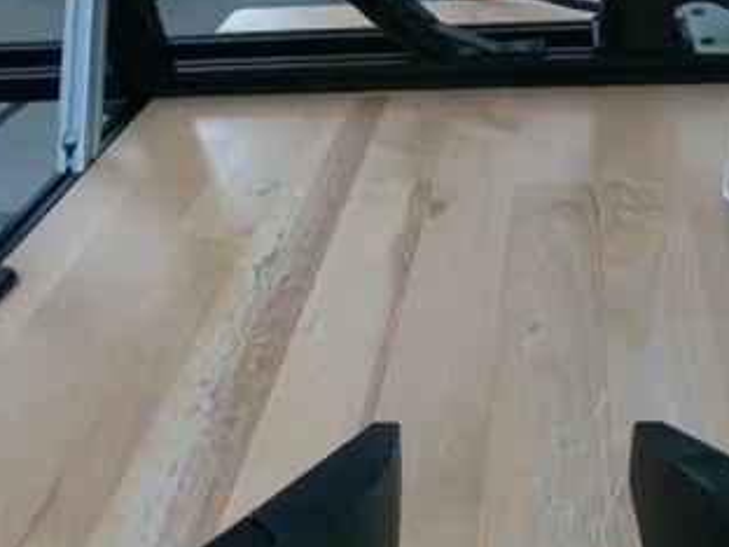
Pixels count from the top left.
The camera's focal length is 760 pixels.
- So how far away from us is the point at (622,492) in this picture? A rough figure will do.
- about 25 centimeters
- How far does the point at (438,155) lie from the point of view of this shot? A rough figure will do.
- about 47 centimeters
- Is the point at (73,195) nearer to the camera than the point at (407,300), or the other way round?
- the point at (407,300)
